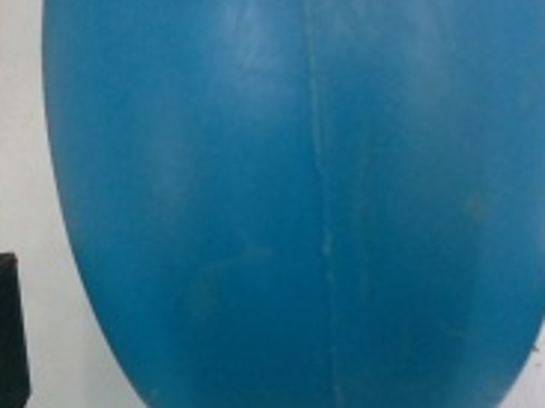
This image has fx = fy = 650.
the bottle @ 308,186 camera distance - 49 mm
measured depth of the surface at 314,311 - 51 mm
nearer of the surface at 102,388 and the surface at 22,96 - the surface at 102,388
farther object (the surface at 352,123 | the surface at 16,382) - the surface at 16,382
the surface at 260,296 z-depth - 51 mm
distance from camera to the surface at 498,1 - 52 mm
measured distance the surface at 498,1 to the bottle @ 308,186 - 21 mm
